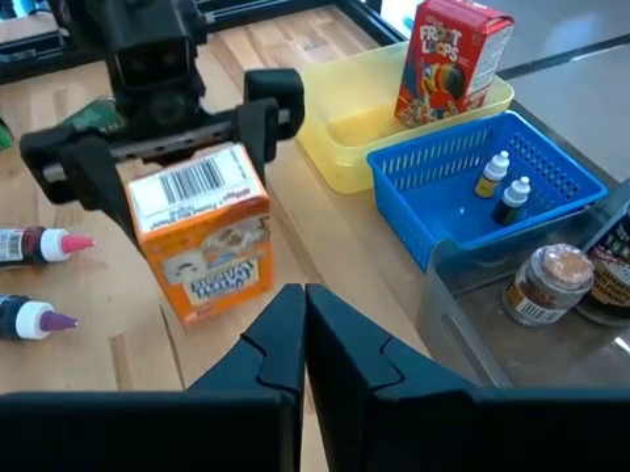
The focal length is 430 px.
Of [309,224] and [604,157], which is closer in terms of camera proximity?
[309,224]

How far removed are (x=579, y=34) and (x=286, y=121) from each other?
254.0 centimetres

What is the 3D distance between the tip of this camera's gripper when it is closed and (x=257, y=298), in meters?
0.240

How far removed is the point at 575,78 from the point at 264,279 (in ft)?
7.413

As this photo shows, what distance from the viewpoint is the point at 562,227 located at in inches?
13.34

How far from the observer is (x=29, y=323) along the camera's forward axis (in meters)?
0.293

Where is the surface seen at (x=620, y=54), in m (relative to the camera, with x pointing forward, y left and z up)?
(2.161, -1.435, 0.860)

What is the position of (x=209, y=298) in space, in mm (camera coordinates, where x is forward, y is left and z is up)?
(274, 69, -40)

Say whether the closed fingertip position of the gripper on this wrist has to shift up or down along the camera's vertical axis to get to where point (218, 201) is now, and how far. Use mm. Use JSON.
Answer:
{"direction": "up", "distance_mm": 36}

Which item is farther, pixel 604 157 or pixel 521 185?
pixel 604 157

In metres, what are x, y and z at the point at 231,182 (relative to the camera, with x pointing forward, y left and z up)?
(0.226, 0.045, 0.028)

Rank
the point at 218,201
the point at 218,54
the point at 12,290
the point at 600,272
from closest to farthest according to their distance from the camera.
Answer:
the point at 218,201 → the point at 600,272 → the point at 12,290 → the point at 218,54

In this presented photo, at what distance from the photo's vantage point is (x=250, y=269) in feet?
0.880

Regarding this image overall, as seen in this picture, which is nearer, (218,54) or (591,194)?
(591,194)

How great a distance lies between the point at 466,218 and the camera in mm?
400

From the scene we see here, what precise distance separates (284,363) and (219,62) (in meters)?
0.554

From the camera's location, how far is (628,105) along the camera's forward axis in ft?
6.312

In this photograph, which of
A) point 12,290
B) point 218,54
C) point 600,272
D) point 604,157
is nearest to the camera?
point 600,272

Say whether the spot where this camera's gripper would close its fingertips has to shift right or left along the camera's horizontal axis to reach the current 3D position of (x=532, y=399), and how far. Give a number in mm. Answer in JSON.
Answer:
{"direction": "right", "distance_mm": 19}

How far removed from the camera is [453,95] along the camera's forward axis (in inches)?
16.13

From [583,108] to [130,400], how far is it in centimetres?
226.7

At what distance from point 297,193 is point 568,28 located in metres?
2.517

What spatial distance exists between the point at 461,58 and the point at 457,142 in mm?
72

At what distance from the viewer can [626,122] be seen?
1.857 metres

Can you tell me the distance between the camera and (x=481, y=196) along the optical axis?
0.414 meters

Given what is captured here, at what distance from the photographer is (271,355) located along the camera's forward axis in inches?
2.68

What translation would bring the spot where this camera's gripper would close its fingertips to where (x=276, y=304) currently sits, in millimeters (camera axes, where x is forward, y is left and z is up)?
(-18, 8, 3)
